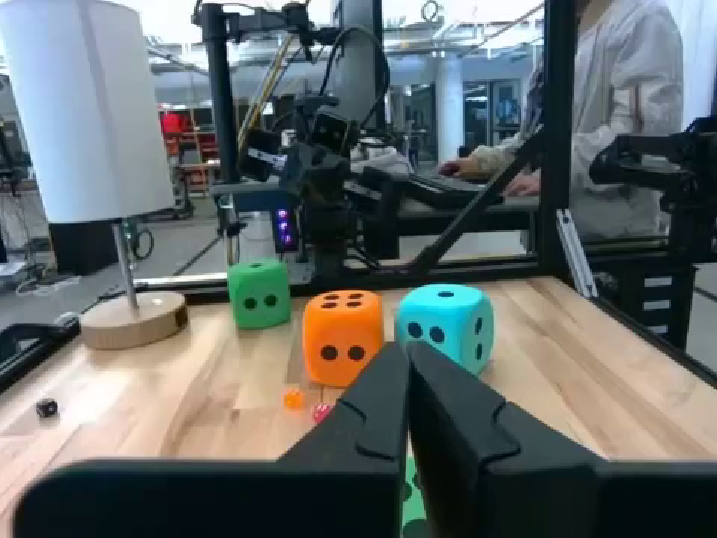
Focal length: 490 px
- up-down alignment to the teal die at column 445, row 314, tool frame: 14.2 cm down
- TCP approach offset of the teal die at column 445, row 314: 33.0 cm
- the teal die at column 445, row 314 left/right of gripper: right
